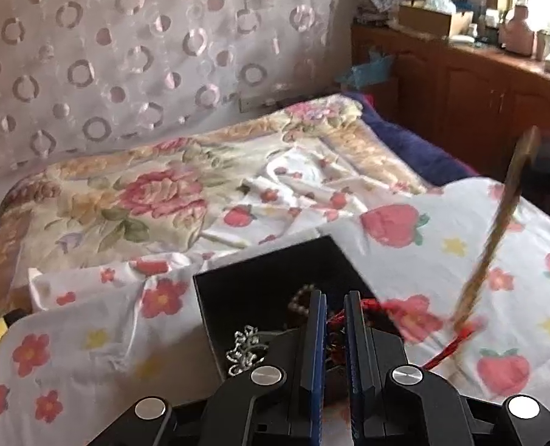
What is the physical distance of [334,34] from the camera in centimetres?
201.9

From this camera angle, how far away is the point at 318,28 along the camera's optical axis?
6.396 ft

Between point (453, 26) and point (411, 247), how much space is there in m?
1.541

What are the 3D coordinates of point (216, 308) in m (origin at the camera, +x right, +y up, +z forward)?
(-0.053, -0.075, 0.320)

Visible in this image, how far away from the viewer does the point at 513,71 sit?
3.762 feet

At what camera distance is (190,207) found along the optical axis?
3.239 ft

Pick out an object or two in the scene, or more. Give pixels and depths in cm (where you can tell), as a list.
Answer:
- red cord bracelet (369, 303)
- floral quilt (166, 185): 110.0 cm
- black jewelry box (270, 277): 32.9 cm
- necklace (495, 233)

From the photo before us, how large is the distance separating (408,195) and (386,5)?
1.510 m

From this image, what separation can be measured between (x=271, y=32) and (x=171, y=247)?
60.12 inches

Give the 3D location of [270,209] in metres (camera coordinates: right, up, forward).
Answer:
(-0.012, 0.032, 0.917)

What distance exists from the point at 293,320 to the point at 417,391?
0.850ft

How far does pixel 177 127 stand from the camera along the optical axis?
6.659 ft

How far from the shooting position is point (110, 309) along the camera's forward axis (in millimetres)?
362

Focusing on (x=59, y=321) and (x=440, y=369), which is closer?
(x=440, y=369)

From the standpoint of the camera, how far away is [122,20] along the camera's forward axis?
1585mm

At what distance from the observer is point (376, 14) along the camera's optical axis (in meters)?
1.847

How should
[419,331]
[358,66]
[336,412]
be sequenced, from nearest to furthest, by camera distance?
[336,412] → [419,331] → [358,66]

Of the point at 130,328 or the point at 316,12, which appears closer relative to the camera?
the point at 130,328
